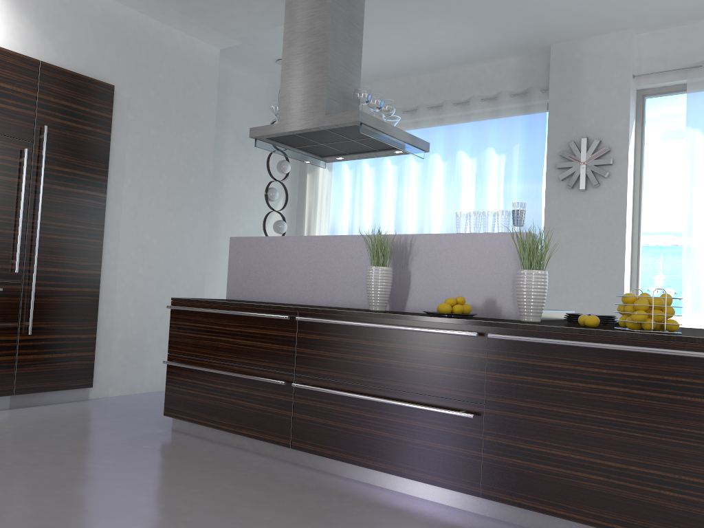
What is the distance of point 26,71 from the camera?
432 centimetres

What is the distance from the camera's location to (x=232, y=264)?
171 inches

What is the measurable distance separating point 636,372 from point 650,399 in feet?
0.35

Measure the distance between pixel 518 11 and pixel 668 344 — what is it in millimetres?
4028

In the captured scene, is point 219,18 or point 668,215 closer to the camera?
point 219,18

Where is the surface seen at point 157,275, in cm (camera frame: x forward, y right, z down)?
(530, -169, 10)

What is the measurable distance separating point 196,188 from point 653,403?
14.4 ft

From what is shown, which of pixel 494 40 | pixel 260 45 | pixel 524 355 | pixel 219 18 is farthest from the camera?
pixel 260 45

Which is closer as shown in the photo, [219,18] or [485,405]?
[485,405]

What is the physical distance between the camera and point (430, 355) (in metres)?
2.83

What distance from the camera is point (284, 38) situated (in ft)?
14.0

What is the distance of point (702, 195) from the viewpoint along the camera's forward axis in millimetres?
5219

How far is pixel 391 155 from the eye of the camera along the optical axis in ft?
15.5

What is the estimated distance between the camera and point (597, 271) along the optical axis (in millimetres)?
5619

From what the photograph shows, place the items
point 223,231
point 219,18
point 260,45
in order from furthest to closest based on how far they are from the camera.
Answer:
1. point 223,231
2. point 260,45
3. point 219,18

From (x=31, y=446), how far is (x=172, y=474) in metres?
0.96

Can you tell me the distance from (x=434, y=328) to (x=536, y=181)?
3786 mm

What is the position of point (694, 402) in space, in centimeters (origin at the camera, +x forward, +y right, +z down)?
(219, 123, 50)

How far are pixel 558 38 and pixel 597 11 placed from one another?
23.4 inches

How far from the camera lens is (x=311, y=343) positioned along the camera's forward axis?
3.25m

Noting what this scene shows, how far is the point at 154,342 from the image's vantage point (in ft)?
17.3

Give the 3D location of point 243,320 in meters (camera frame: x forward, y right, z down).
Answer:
(3.57, -0.64, 0.33)

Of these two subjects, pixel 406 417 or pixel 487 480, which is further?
pixel 406 417
